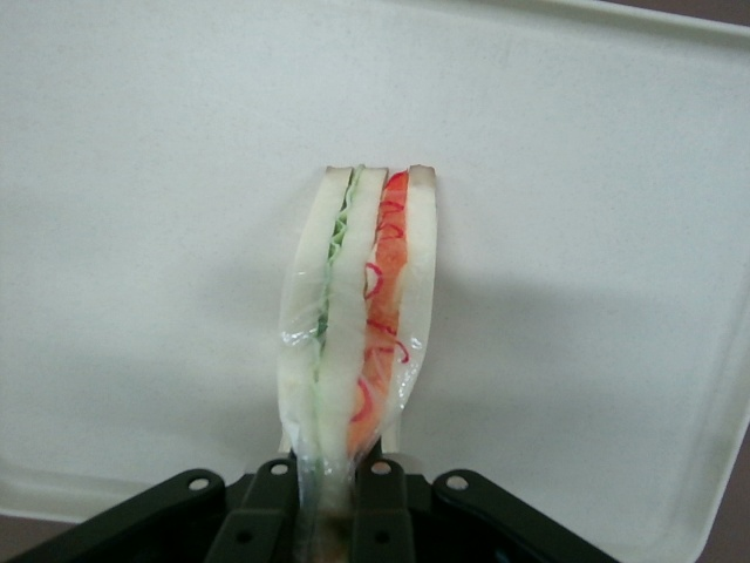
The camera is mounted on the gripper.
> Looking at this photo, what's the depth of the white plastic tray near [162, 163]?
Approximately 0.199 m.
